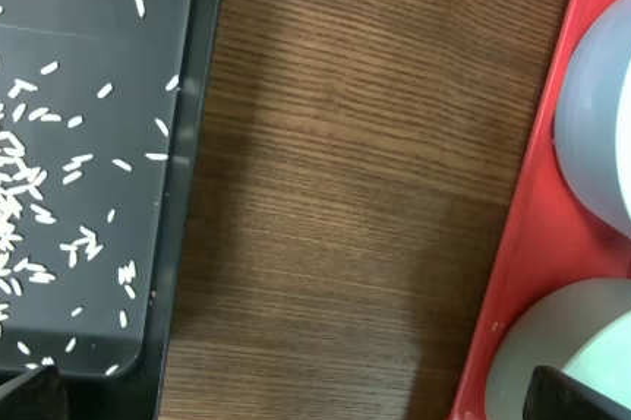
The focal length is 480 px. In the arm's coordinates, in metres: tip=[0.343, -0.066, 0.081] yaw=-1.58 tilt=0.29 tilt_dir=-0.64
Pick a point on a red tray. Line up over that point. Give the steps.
Red tray: at (564, 249)
Where the gripper would land: (255, 257)
Error right in the image: about 0.135 m
Error up in the image: about -0.001 m
Image right, in the arm's axes = (cos(yaw), sin(yaw)) = (cos(-1.58), sin(-1.58)) = (-0.009, -1.000)
Image up, in the arm's axes = (-sin(yaw), cos(yaw)) = (1.000, -0.009)
Move = error right * image right + error up * image up = 0.135 * (-0.009, -1.000) + (-0.001) * (1.000, -0.009) = (-0.002, -0.135) m
New position = tip + move = (0.343, -0.066) + (-0.002, -0.135) = (0.341, -0.201) m
Length of the move = sqrt((-0.002)^2 + (-0.135)^2) = 0.135 m
Lined up before moving (within 0.02 m)? 0.135 >= 0.02, so no
